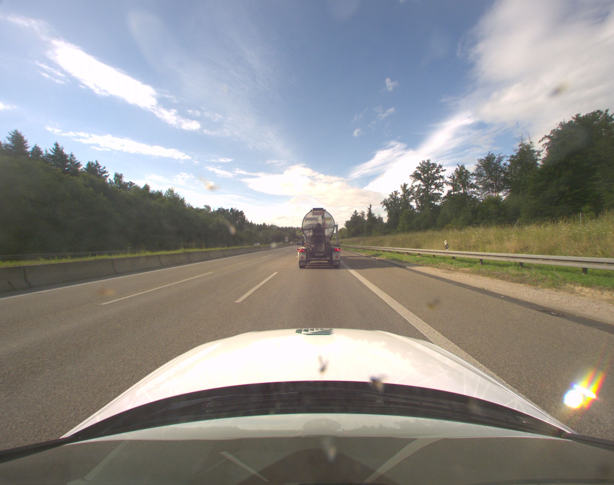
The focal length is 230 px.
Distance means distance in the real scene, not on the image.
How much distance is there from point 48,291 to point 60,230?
33172mm

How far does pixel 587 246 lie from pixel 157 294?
15.6 meters

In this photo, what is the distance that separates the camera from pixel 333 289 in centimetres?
734

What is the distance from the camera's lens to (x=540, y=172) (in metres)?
34.7

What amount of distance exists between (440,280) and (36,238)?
133 ft

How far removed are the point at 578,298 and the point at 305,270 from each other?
9.52m

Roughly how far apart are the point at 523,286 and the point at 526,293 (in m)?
1.22

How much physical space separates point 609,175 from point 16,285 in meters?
52.8

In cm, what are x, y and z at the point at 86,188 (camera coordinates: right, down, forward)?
(-3598, -835, 3676)

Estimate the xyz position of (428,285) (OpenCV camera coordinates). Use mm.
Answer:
(3964, 1483, 7762)

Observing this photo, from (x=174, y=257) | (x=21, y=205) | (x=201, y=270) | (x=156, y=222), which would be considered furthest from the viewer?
(x=156, y=222)

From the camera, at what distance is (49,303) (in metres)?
6.07

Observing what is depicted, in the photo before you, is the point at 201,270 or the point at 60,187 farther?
the point at 60,187

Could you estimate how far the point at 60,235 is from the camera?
95.2 feet

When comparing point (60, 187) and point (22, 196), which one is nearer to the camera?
point (22, 196)

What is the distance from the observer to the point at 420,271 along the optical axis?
11592 millimetres

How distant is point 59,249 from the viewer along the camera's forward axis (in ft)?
94.0

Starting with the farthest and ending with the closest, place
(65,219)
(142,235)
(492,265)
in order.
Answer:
(142,235) → (65,219) → (492,265)

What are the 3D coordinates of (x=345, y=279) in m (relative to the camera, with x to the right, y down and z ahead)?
(1.38, 1.51, 9.29)

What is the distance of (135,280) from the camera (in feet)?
32.8

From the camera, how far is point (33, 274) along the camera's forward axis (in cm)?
852

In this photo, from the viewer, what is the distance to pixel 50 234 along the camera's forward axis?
28111 mm

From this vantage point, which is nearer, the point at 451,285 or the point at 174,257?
the point at 451,285
